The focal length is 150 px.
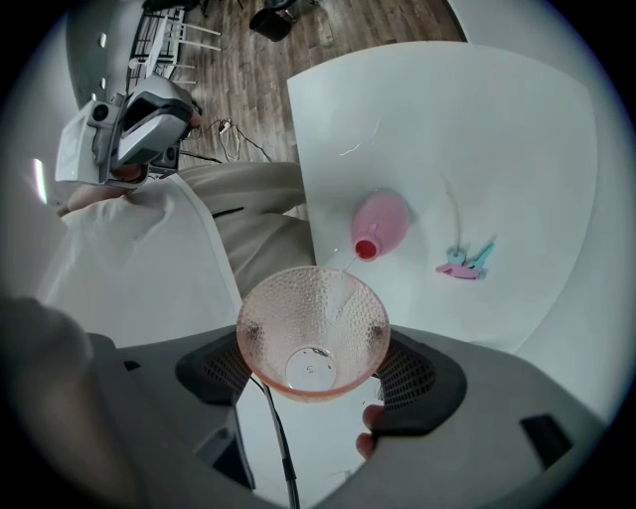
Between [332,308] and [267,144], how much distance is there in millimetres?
1522

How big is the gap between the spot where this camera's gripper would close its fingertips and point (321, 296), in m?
0.03

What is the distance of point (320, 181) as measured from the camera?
0.946 ft

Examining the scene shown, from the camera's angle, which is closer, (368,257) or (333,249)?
(368,257)

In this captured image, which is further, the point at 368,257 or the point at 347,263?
the point at 347,263

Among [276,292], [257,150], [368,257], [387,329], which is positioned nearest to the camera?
[387,329]

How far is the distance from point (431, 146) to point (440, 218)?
11.5 centimetres

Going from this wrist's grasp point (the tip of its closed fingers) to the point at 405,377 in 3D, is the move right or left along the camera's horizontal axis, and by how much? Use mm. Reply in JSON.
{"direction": "right", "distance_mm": 48}

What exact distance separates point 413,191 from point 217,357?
0.30 metres

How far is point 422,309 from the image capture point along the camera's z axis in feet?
0.96

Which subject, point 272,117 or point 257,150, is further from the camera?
point 257,150

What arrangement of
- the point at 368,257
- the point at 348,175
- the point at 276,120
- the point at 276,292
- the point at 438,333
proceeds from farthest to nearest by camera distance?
the point at 276,120, the point at 438,333, the point at 348,175, the point at 368,257, the point at 276,292

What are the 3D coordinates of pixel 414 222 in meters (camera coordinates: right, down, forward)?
(0.172, -0.054, 0.232)

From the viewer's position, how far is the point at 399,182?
21.8cm

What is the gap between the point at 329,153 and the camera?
0.828ft

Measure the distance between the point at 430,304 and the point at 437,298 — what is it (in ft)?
0.07

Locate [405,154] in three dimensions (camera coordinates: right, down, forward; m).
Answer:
(0.143, -0.156, 0.193)

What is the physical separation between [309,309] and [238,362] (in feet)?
0.16

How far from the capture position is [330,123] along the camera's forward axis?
22.3 centimetres

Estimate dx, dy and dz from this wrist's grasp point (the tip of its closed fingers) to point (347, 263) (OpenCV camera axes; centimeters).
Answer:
(8.2, -2.7, 24.4)

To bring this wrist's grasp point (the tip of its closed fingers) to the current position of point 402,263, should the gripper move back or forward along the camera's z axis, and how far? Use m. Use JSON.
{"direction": "forward", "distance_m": 0.171}

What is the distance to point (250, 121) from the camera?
110.6 centimetres

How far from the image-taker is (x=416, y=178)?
0.660 ft

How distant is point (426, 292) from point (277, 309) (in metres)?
0.32

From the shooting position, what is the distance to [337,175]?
26.7 centimetres

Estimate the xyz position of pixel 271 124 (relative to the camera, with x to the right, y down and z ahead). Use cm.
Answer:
(-37.5, -109.9, 103.7)

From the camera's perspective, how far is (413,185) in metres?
0.21
